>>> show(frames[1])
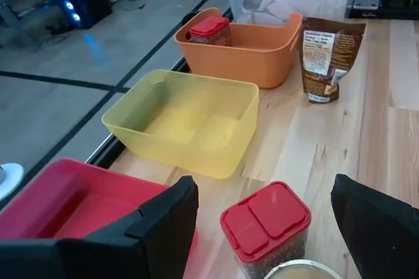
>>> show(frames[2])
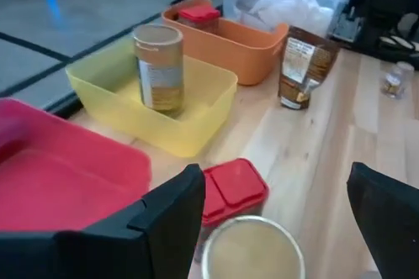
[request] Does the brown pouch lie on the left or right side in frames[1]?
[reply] right
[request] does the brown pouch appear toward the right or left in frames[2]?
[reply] right
